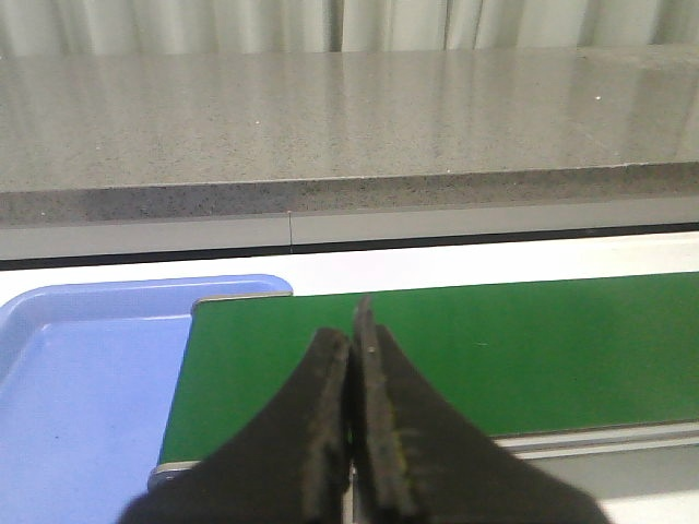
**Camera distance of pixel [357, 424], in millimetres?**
98

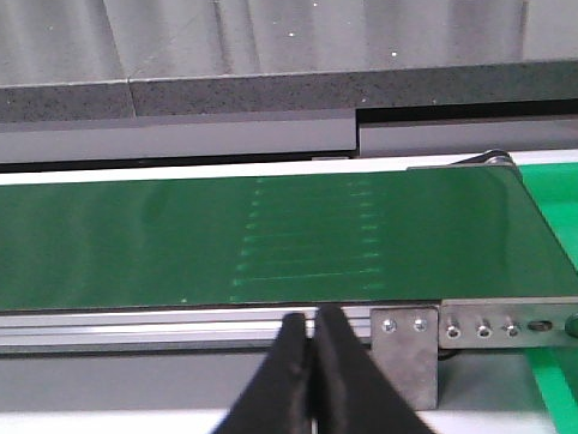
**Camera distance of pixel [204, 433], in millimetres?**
324

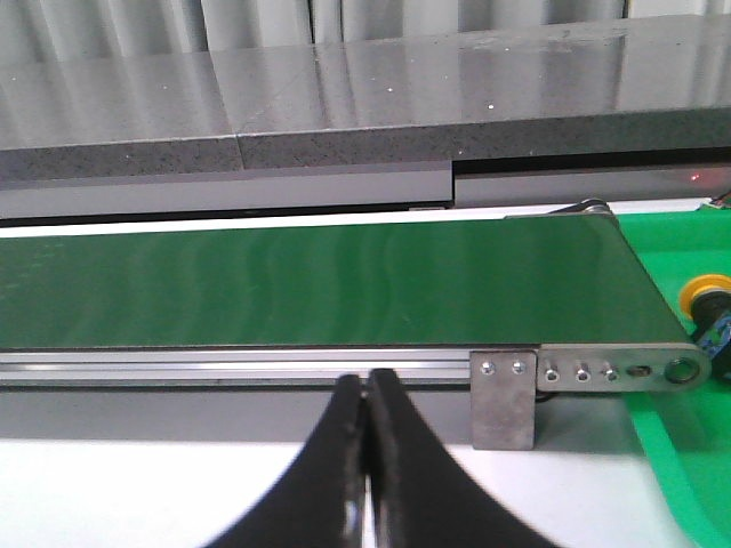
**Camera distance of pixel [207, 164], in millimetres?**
602

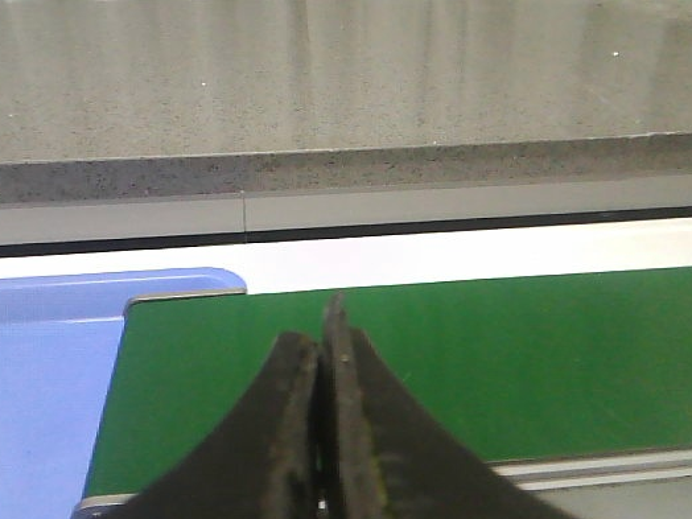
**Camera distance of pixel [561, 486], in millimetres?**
342

